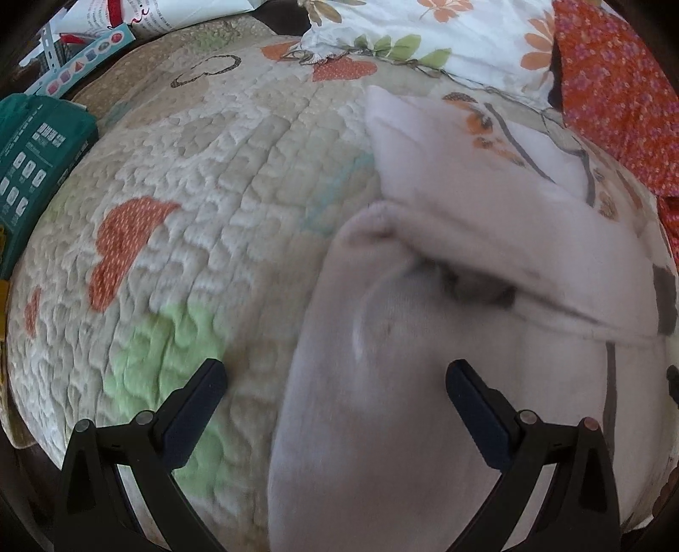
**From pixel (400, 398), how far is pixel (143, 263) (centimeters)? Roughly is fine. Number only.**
16

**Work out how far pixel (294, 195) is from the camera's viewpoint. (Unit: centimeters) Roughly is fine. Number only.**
17

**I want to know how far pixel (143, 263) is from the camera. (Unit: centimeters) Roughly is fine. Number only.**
13

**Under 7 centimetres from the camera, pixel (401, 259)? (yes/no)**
no

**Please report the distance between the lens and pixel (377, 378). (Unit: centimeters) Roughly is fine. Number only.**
12

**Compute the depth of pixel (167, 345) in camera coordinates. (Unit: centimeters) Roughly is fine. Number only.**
11

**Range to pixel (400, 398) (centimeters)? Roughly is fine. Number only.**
11

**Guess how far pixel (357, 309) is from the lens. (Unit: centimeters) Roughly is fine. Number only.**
12

